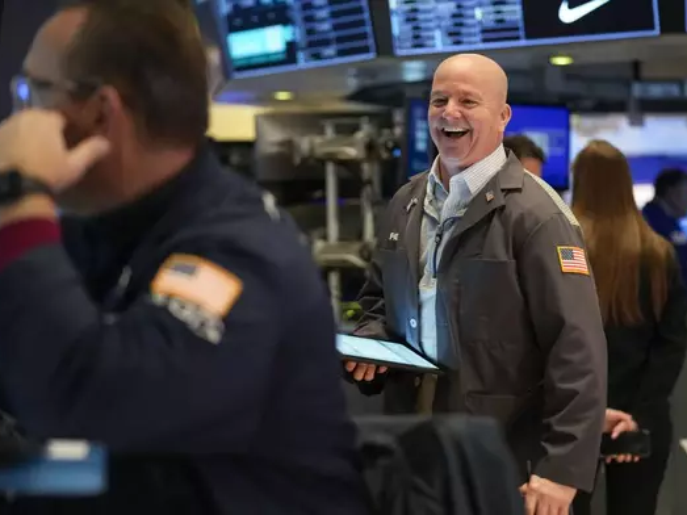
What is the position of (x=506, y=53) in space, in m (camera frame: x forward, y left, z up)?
(5.15, -0.74, 0.93)

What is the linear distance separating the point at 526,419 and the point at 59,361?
1.61 meters

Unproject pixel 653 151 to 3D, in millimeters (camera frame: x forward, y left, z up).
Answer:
(7126, -1962, 669)

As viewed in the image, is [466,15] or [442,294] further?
[466,15]

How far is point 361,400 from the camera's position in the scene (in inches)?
155

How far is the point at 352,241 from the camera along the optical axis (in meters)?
5.90

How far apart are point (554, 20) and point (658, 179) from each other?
141 centimetres

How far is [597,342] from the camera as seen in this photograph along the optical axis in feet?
8.02

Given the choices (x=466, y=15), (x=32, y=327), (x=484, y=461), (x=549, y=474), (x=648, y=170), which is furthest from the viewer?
(x=648, y=170)

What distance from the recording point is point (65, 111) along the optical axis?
119 cm

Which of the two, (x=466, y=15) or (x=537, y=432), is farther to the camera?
(x=466, y=15)

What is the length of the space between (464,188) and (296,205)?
3360 millimetres

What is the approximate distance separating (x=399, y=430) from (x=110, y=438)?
1.34ft

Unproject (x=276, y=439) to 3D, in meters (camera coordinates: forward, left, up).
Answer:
(1.19, 0.07, -0.19)

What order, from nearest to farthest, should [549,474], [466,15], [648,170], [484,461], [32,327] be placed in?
[32,327] → [484,461] → [549,474] → [466,15] → [648,170]

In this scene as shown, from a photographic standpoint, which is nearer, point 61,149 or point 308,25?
point 61,149

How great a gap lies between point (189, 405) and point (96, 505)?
171mm

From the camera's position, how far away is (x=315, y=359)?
3.93 feet

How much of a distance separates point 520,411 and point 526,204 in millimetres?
461

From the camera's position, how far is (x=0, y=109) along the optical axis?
9.52 feet

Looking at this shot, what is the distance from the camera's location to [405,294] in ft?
8.54

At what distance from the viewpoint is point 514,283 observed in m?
2.47

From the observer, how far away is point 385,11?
17.4 feet
